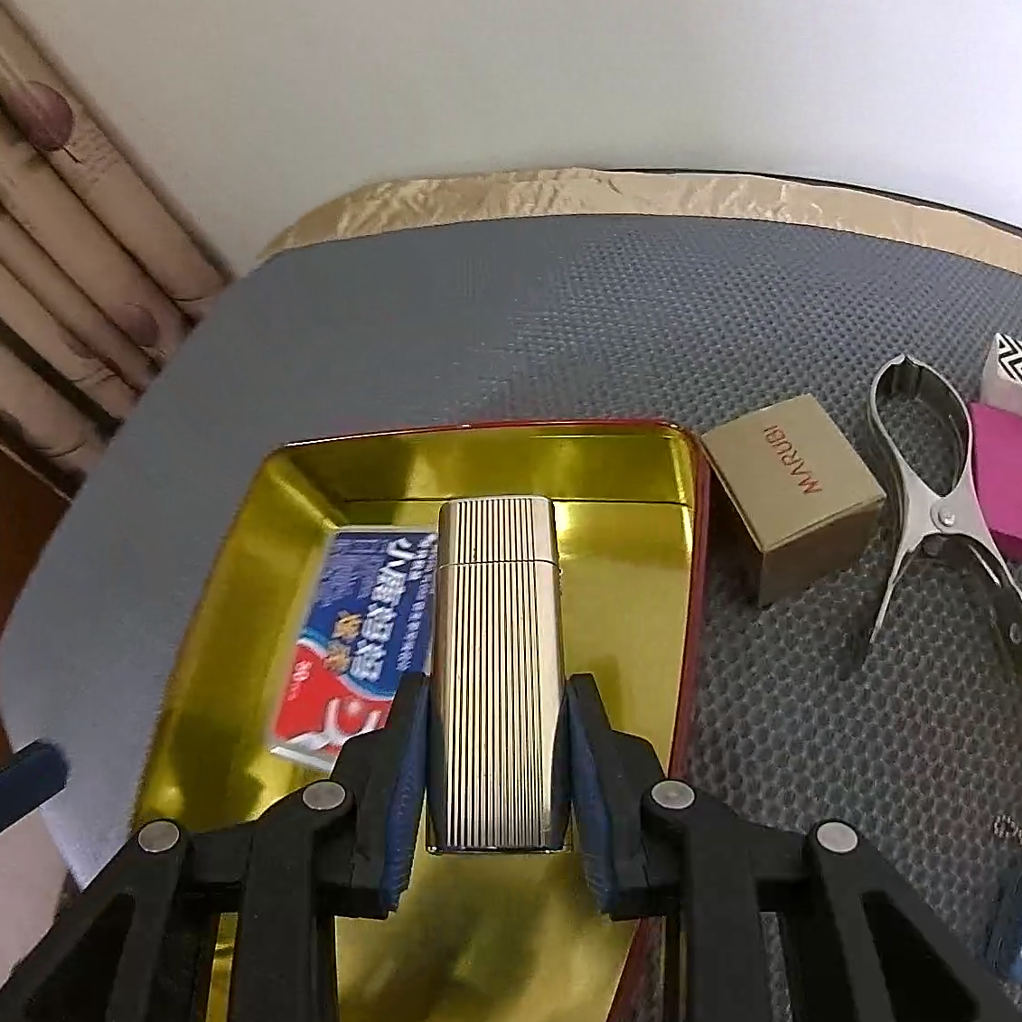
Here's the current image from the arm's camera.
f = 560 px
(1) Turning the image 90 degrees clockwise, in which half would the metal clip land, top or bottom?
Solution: Bottom.
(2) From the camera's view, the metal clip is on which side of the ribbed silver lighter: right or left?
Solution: Right.
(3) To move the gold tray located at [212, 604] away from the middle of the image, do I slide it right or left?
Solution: Left.
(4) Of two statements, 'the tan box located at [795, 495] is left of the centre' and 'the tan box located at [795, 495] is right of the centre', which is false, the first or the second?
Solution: The first.
